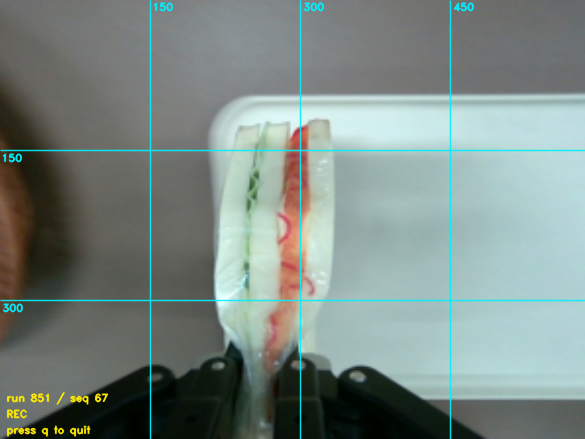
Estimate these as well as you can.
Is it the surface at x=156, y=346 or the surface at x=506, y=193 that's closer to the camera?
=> the surface at x=506, y=193
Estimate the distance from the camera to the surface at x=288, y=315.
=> about 12.4 centimetres
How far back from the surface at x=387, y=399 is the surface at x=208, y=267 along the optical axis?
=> about 19.9 centimetres
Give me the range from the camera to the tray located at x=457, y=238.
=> about 28.3 centimetres
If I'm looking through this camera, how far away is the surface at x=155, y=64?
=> about 24.6 centimetres
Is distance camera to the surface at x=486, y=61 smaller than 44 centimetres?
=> yes
